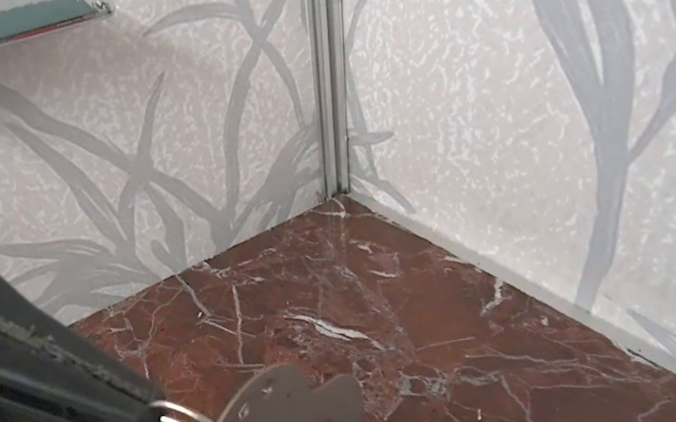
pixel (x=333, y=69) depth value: 34 in
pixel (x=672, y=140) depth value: 23 in
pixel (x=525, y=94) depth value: 27 in
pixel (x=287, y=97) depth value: 34 in
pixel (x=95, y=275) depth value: 30 in
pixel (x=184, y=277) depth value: 30 in
